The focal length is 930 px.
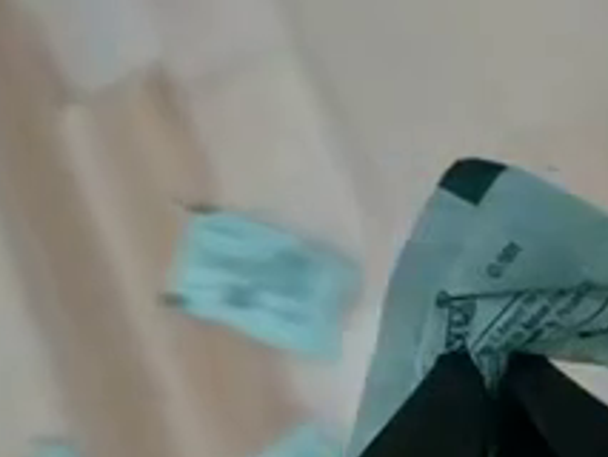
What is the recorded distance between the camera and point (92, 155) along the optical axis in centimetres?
31.6

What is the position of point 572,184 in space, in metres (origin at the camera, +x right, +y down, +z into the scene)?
(0.076, -0.013, 0.255)

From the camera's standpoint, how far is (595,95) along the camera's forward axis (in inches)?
9.96

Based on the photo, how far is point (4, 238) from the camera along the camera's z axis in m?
0.330

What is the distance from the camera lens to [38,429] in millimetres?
325

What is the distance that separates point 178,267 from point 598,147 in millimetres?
136

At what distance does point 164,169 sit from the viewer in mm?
305

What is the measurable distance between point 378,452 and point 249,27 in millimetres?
230

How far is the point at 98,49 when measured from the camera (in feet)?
1.032

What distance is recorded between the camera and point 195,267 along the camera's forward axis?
29.8cm

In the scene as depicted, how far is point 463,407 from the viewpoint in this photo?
0.088 metres

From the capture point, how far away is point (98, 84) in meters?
0.315

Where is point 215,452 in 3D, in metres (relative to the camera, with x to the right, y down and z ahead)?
(-0.027, 0.071, 0.299)

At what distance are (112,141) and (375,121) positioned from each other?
91 mm

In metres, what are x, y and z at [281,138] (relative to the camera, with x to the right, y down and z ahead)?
(-0.006, -0.028, 0.289)
